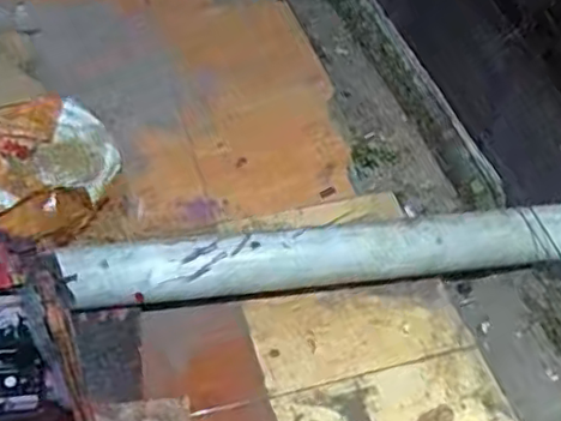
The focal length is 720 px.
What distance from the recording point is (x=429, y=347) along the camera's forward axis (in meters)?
1.35

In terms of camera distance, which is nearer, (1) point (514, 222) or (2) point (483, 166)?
(1) point (514, 222)

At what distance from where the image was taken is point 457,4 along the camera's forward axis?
1827mm

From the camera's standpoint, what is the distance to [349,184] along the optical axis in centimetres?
164.9

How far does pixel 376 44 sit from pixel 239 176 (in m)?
0.57

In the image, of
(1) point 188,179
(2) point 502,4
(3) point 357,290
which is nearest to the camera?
(3) point 357,290

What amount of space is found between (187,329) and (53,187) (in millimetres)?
352

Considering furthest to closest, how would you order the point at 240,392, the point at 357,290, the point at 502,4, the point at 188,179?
the point at 502,4 → the point at 188,179 → the point at 357,290 → the point at 240,392

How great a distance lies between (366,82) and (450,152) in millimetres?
319

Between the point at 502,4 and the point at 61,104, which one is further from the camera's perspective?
the point at 502,4

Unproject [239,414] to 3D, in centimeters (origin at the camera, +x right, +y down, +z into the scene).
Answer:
(-7.0, 34.1, 124.9)

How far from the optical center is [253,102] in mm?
1875

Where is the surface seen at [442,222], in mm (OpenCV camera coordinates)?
(319, 22, 1430)

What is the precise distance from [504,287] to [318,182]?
45.5 cm

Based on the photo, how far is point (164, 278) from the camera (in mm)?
1302

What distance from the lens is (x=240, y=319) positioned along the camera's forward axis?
4.430 ft

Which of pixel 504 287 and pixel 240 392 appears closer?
pixel 240 392

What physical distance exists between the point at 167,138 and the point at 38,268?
85.7cm

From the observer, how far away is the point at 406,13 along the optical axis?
1.87m

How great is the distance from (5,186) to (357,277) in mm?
667

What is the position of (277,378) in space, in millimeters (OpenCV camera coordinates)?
(-5, 292, 1295)

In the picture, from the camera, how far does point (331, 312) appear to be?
1.38 meters

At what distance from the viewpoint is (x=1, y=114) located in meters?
1.41
